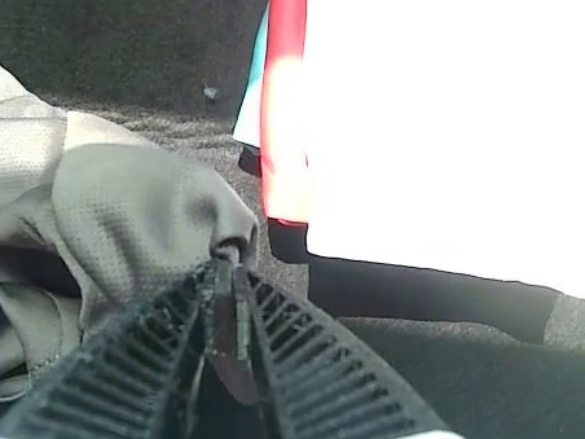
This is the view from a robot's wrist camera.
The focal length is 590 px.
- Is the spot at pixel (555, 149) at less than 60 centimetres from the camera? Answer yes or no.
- yes
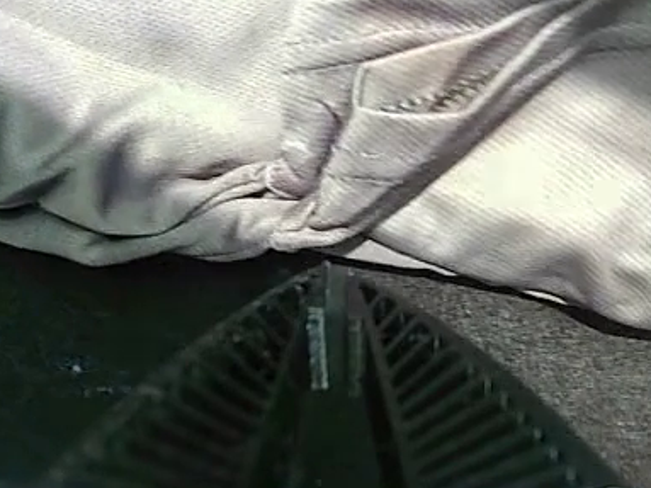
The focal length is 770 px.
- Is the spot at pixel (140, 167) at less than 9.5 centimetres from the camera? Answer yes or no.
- no
